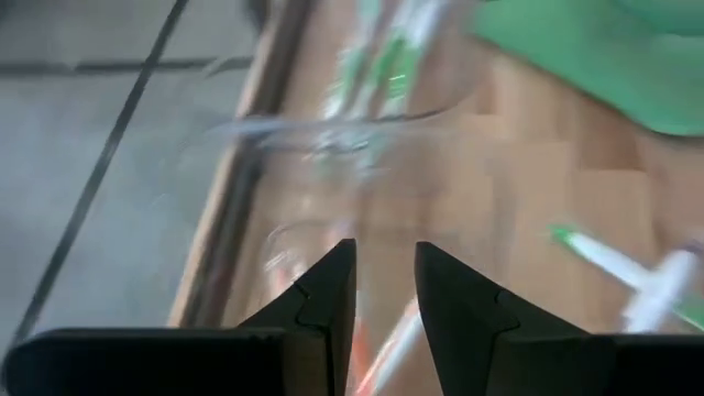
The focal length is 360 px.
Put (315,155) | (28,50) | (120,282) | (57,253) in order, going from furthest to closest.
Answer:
(28,50) → (57,253) → (120,282) → (315,155)

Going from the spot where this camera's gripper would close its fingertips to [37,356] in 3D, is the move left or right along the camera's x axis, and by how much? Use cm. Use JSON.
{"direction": "left", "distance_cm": 4.1}

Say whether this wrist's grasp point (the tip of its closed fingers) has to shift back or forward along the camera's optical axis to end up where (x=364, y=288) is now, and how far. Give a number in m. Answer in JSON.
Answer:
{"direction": "forward", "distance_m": 0.124}

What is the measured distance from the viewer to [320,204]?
10.62 inches

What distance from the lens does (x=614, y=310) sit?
0.664 ft

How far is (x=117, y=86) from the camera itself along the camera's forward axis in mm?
1727

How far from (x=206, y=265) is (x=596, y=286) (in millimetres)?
254

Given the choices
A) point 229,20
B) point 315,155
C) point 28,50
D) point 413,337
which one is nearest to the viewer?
point 413,337

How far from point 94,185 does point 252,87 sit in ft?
5.111

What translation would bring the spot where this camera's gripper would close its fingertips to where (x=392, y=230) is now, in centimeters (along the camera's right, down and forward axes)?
(1.7, 0.2, 14.1)

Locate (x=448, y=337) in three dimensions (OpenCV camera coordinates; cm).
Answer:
(2.1, 3.0, 7.8)

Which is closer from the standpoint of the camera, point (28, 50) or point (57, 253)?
point (57, 253)

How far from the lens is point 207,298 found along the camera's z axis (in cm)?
24.8

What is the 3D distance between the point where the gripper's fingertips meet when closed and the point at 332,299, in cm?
4.3

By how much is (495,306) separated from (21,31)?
3.069 m

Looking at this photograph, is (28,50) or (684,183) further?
(28,50)

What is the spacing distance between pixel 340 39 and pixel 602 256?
27.0 cm

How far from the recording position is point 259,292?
0.809 feet

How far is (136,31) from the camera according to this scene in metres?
1.875

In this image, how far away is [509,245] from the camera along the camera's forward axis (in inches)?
9.03

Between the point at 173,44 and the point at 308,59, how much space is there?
179.0 cm

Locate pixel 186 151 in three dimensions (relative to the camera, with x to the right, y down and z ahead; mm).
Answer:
(-688, -204, 1457)

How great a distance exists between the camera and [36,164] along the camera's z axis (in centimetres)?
162.2

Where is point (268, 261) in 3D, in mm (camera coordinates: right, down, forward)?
(-61, 43, 254)

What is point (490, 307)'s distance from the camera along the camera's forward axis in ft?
0.217

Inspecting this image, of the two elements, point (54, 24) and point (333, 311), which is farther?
point (54, 24)
